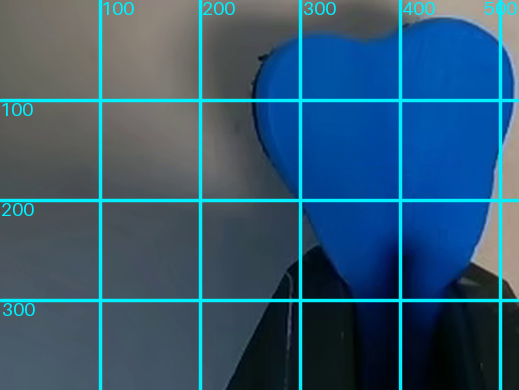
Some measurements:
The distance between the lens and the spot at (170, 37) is 132 millimetres.
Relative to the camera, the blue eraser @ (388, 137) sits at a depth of 99 millimetres.
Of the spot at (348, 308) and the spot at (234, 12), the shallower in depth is the spot at (348, 308).
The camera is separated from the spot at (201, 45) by 131 millimetres.
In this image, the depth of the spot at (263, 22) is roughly 129 millimetres.
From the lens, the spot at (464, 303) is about 103 millimetres away.
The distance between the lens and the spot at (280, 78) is 96 millimetres.
